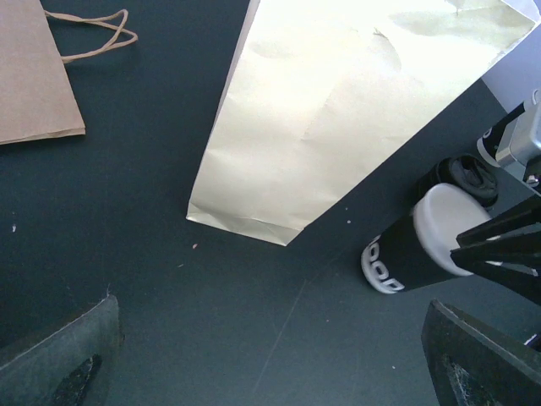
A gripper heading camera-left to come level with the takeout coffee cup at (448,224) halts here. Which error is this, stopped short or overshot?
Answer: Overshot.
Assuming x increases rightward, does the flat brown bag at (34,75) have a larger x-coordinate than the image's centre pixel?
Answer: No.
